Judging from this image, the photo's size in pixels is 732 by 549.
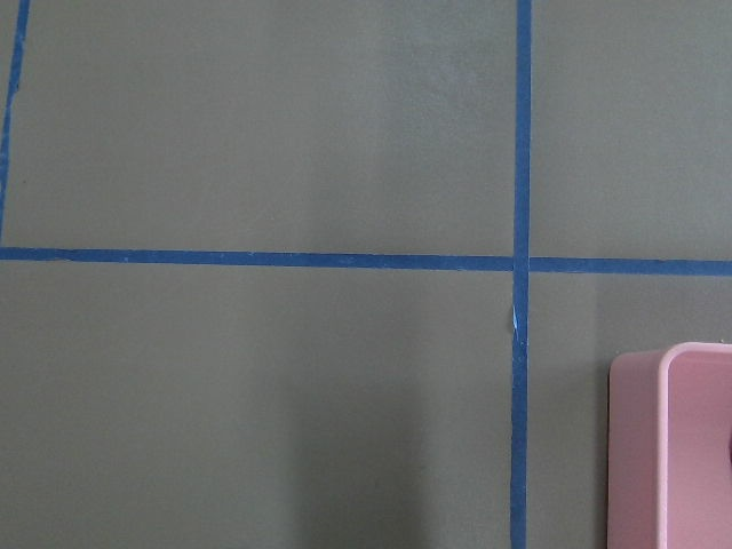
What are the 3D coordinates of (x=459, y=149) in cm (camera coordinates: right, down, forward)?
(6.5, -8.8, 37.7)

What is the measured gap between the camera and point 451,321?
1.198 feet

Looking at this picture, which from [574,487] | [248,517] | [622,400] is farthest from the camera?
[248,517]

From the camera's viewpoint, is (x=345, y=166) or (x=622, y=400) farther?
(x=345, y=166)

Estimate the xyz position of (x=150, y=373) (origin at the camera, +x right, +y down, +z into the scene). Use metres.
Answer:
(-0.159, 0.074, 0.388)

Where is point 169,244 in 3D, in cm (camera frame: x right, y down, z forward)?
(-14.8, -2.1, 39.7)

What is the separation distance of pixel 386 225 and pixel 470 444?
0.161 m

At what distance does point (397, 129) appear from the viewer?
38.4 centimetres

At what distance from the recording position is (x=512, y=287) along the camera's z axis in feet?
1.190

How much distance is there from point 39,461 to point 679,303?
0.467 metres

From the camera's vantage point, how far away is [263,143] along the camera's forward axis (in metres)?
0.396

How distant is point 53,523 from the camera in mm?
384

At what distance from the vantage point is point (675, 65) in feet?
1.195

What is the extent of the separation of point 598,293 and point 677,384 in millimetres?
75

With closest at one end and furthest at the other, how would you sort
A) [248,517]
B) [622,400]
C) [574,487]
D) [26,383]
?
[622,400]
[574,487]
[248,517]
[26,383]

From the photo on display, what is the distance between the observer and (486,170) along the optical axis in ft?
1.224

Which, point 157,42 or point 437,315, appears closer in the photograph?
point 437,315

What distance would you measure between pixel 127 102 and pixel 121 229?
0.101 meters

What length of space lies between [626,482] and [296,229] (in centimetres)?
26.4

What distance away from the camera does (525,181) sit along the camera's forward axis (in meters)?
0.369

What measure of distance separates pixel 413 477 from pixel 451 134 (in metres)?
0.240

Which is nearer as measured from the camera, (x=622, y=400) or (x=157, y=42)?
(x=622, y=400)

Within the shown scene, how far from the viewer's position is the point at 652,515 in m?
0.253
